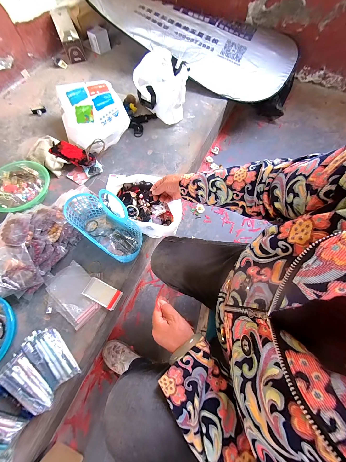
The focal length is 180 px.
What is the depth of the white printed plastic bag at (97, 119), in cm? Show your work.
Opposite edges: (61, 117), (129, 117)
Physical size ≈ 32.6 cm
Size in the image = 129 − 61 = 68 px
Distance = focal length × physical size ÷ size in the image = 180 × 32.6 ÷ 68 = 86.3 cm
